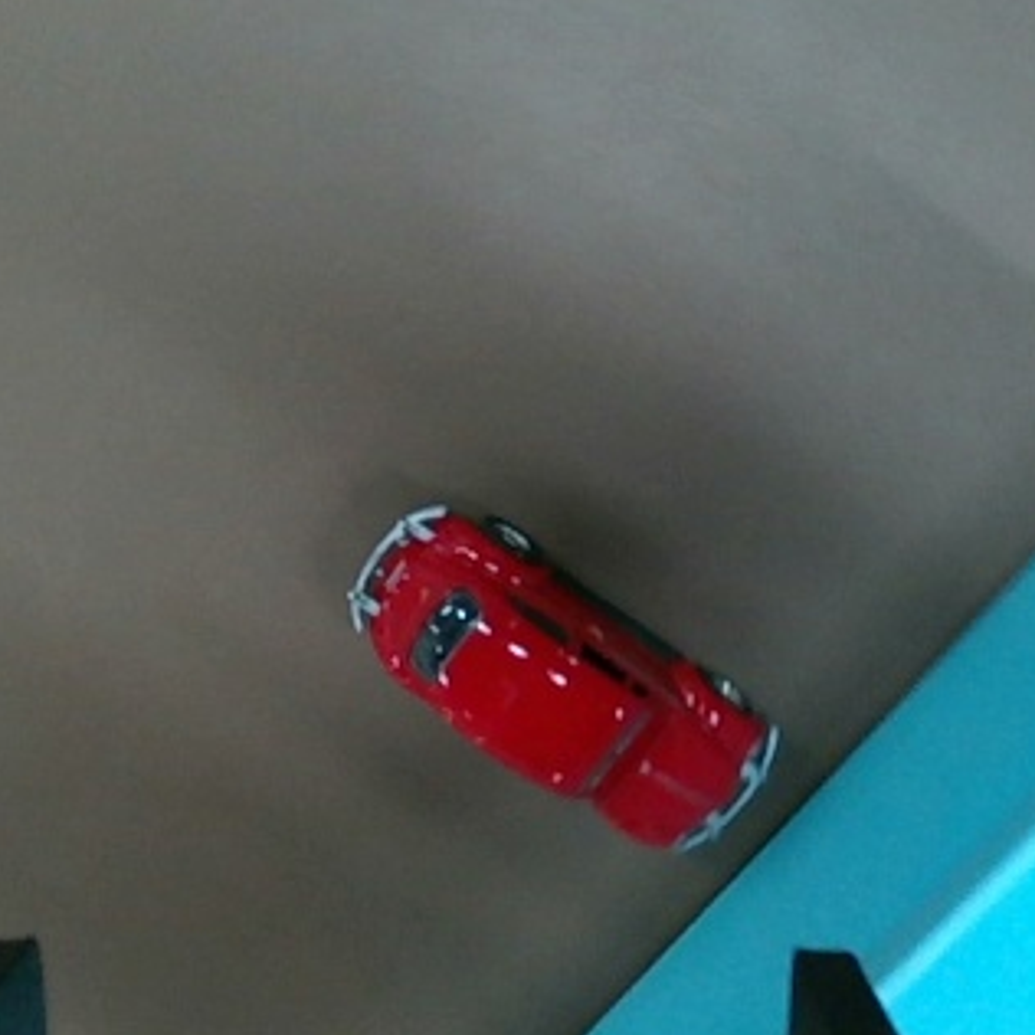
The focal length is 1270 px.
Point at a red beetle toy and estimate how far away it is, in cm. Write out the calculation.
Location: (551, 679)
Opposite edges: (378, 550), (739, 811)
Span in pixels = sqrt((739 - 378)^2 + (811 - 550)^2) = 445 px
True span: about 11.3 cm
Distance = focal length * true span / span in pixels = 1270 * 11.3 / 445 = 32.2 cm
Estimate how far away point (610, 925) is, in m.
0.359
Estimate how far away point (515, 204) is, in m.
0.306
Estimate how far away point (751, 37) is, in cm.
29.2
